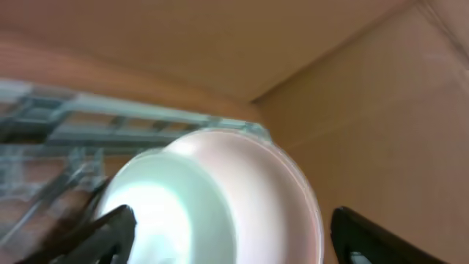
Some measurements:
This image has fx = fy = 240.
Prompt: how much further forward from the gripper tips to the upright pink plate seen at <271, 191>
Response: Approx. 0.113 m

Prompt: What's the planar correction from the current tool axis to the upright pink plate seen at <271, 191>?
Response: Right: 0.037 m and down: 0.077 m

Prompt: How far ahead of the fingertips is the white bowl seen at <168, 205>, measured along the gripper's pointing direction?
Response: Approx. 0.121 m

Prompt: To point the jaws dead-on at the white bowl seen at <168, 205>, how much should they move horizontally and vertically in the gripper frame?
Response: Left: 0.067 m and down: 0.103 m

